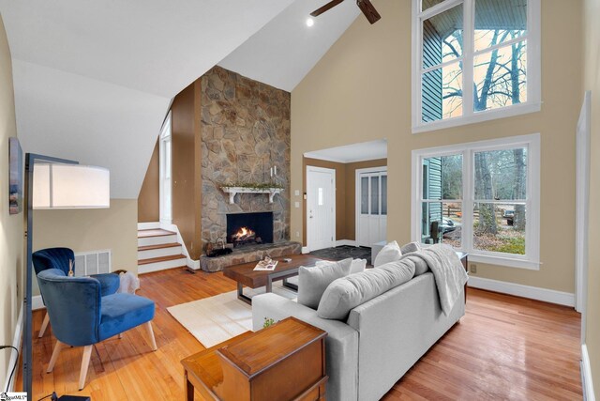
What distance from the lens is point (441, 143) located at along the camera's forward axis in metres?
4.28

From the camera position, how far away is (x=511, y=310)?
3.21 meters

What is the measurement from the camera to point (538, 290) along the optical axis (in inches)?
138

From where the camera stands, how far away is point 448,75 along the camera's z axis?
14.3ft

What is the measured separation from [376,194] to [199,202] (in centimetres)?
415

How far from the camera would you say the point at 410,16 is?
15.0 ft

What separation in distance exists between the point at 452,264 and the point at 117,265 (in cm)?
409

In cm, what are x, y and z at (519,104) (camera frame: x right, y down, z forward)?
(285, -124, 360)

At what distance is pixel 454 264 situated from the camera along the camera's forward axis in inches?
102

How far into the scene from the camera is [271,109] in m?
6.30

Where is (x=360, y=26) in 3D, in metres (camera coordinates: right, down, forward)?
(1.15, -3.30, 5.29)

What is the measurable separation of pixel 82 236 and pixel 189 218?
1.86 m

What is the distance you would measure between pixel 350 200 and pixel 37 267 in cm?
624

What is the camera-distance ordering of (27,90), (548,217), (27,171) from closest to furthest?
(27,171), (27,90), (548,217)

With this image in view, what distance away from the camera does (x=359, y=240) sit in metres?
7.28

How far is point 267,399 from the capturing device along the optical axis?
1142 millimetres

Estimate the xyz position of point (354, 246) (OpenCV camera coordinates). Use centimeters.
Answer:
(144, 120, 729)

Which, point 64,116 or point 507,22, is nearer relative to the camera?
point 64,116

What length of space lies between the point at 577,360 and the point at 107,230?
507 cm

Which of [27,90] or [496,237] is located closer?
[27,90]

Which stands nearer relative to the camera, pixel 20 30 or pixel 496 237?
pixel 20 30

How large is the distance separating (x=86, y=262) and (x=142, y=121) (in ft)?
6.59

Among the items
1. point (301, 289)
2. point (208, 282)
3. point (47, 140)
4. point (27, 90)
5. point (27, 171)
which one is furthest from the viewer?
point (208, 282)
